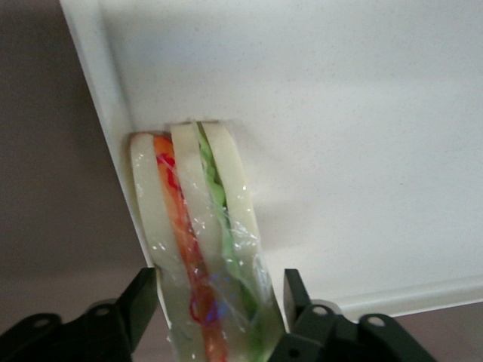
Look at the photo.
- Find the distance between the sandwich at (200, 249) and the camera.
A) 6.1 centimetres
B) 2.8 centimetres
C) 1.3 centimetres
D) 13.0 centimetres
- D
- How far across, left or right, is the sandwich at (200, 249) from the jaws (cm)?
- 0.7 centimetres left
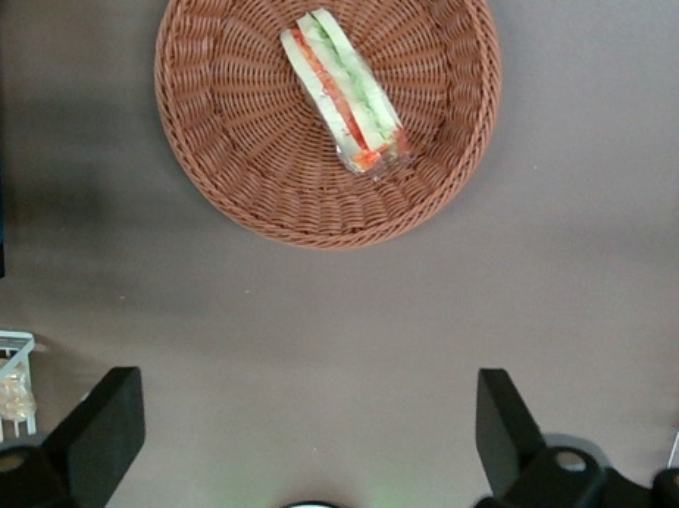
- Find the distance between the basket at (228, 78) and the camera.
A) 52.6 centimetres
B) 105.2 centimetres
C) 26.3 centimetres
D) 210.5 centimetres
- A
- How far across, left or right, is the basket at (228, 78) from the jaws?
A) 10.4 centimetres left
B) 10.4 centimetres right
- A
